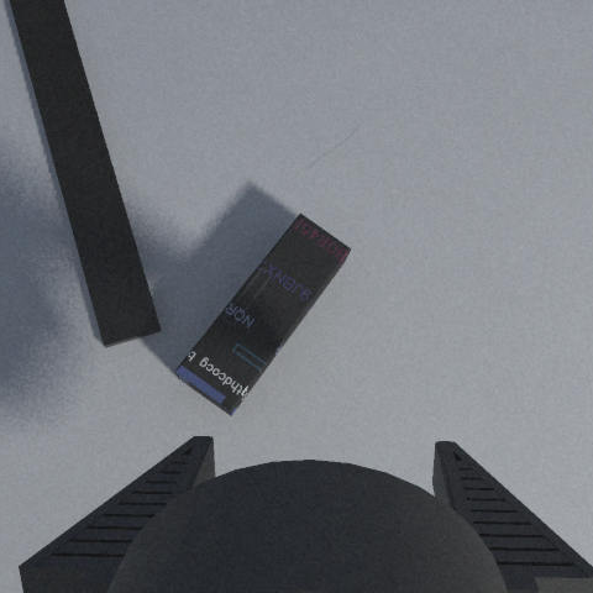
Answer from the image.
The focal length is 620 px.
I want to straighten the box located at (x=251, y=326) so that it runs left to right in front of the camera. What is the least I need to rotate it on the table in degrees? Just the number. 55
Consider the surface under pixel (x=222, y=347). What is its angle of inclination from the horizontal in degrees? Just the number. 0
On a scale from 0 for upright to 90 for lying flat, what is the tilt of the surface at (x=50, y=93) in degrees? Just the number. 90
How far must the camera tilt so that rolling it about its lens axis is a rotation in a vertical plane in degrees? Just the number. 73
